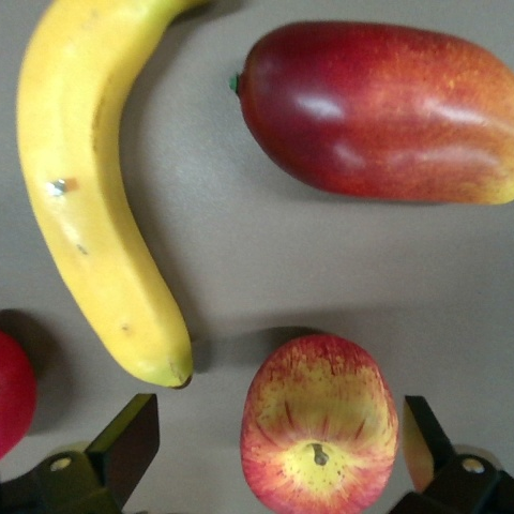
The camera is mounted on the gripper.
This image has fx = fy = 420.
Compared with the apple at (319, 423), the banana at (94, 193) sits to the left in the photo.
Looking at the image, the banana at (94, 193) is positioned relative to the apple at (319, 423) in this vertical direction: up.
